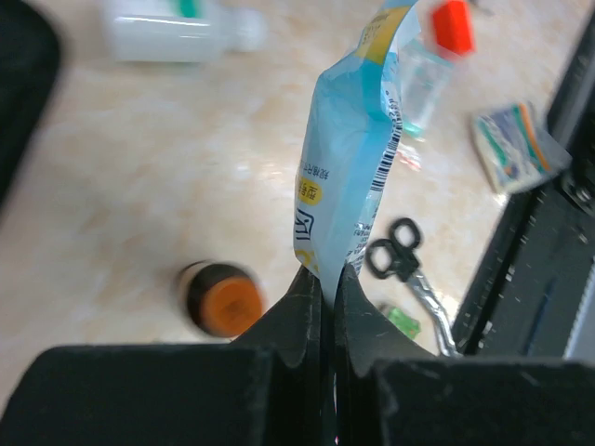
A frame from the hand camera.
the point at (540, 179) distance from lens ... 42 cm.
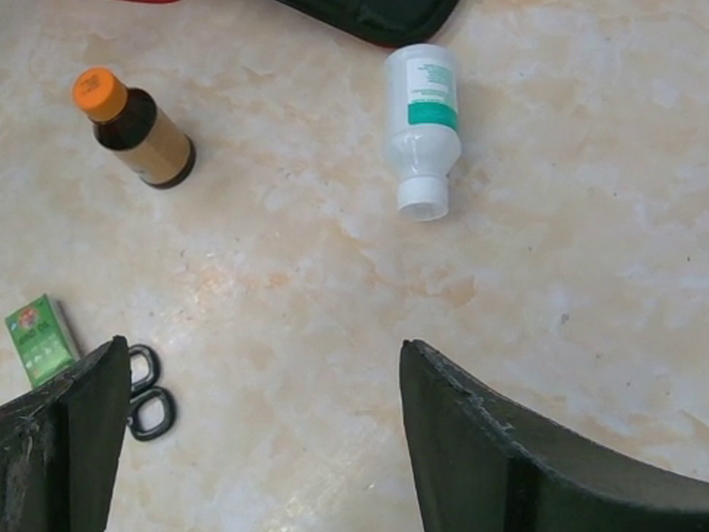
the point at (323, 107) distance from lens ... 43 cm.
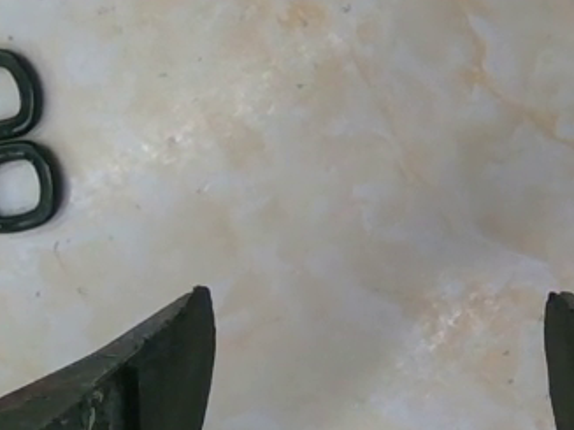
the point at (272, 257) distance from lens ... 27 cm.
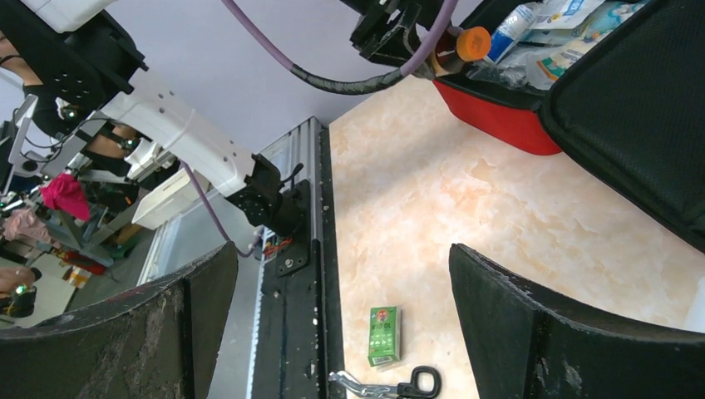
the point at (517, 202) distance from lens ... 42 cm.
